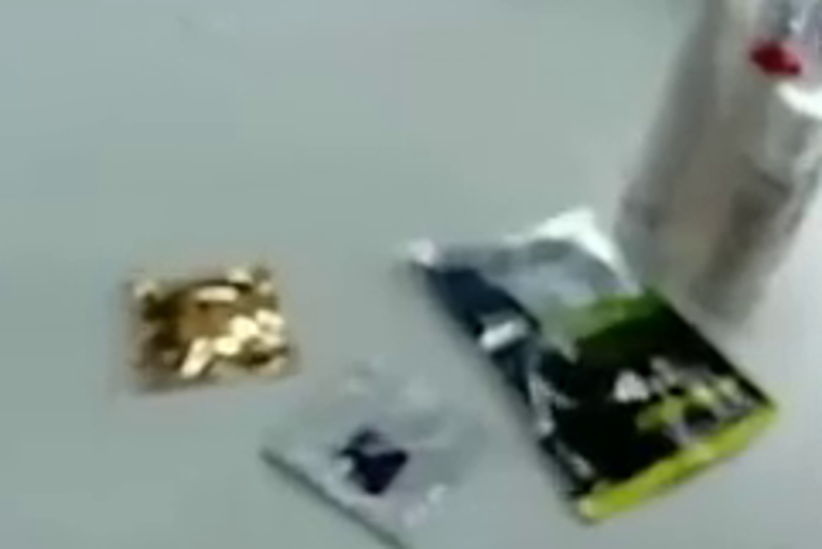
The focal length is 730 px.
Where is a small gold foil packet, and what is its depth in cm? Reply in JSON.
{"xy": [209, 325], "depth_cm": 29.5}
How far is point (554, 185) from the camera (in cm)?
42.5
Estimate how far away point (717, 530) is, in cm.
25.1
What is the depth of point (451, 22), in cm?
62.6
